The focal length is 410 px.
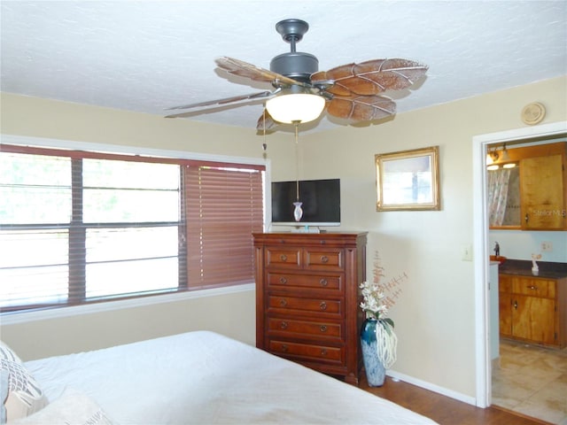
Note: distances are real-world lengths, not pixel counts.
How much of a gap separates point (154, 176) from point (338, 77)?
245cm

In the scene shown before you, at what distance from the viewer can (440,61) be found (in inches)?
94.3

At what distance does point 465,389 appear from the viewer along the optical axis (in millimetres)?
3178

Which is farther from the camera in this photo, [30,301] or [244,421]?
[30,301]

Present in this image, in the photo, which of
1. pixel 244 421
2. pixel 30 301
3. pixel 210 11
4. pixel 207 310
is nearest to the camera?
pixel 244 421

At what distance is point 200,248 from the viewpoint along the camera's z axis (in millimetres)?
3844

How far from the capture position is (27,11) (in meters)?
1.77

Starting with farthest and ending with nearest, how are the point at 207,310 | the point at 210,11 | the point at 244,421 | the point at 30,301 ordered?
1. the point at 207,310
2. the point at 30,301
3. the point at 210,11
4. the point at 244,421

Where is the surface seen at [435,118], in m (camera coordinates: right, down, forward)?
(1.25, -0.78, 3.36)

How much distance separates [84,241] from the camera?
10.6 ft

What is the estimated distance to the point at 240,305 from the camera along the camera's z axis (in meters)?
4.05

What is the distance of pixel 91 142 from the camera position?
3244 millimetres

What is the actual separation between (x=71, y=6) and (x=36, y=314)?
223 centimetres

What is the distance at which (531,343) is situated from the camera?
455cm

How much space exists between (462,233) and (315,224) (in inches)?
50.6

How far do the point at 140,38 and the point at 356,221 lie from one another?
261cm

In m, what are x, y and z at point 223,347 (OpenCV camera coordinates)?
(-0.35, 0.78, 2.36)

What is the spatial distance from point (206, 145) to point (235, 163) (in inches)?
13.5

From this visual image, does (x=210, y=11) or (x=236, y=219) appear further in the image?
(x=236, y=219)

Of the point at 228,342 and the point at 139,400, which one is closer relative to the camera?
the point at 139,400

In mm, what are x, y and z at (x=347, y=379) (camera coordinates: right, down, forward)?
(537, 1396, 3402)

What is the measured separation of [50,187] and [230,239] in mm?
1637

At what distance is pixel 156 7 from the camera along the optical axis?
175 cm
